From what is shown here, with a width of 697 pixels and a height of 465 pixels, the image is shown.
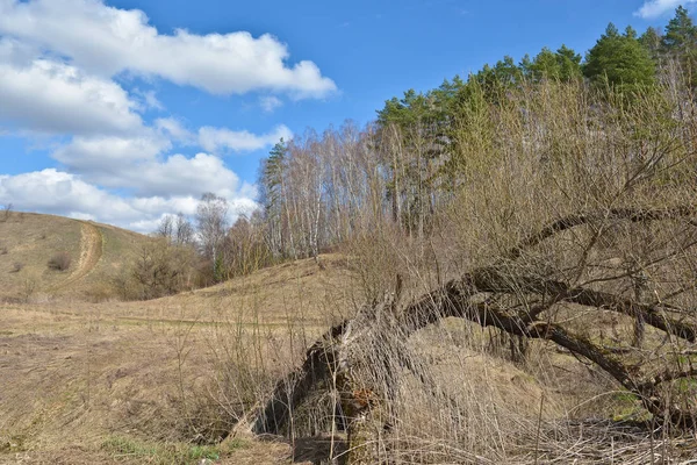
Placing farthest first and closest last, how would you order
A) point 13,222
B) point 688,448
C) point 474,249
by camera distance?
point 13,222 → point 474,249 → point 688,448

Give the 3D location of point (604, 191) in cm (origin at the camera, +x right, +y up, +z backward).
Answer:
(272, 44, -519)

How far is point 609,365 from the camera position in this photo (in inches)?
178

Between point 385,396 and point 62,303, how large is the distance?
2889cm

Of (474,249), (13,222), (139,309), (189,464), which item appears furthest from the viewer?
(13,222)

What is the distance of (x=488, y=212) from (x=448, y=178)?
185 centimetres

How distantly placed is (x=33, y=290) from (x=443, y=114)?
35.0 meters

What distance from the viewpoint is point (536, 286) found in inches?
213

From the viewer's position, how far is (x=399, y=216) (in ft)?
21.7

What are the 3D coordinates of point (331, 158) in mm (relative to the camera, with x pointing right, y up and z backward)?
(-1112, 4872, -32219)

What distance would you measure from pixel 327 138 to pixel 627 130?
28854mm

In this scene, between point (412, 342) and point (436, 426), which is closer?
point (436, 426)

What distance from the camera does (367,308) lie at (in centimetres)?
575

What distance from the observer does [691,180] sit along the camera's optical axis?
4.56 metres

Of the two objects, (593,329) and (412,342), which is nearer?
(412,342)

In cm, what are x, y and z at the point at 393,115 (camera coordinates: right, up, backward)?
(256, 668, -2792)

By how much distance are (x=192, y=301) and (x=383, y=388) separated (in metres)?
21.6

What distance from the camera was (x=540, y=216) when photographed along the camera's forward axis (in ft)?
19.7

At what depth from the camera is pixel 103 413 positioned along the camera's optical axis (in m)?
8.07

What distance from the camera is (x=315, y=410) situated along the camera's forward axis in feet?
19.1

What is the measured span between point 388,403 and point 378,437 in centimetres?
30

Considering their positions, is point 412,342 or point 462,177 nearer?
point 412,342

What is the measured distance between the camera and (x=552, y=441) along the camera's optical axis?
147 inches
